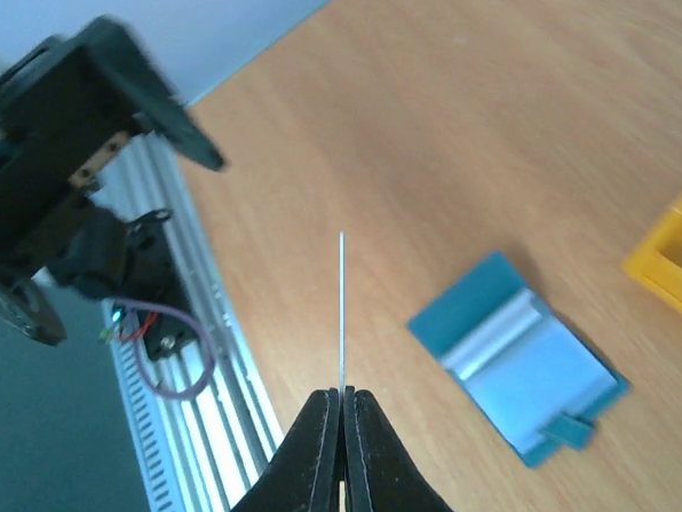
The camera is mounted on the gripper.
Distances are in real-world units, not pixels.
Q1. Please estimate how far the spot at (280, 136) lies from the spot at (572, 411). No need to be exact. Tell me briefly.
A1. 44cm

Q2. Please estimate how far the spot at (419, 67) lies from the spot at (311, 434). No need to be exact. Tell me briefly.
A2. 53cm

Q3. Please estimate how far the spot at (103, 441) lies from the spot at (627, 6). No need to be exact. Tell me briefly.
A3. 74cm

Q4. Depth reading at the spot at (103, 441)? No need to be exact. Tell me briefly.
A4. Roughly 52cm.

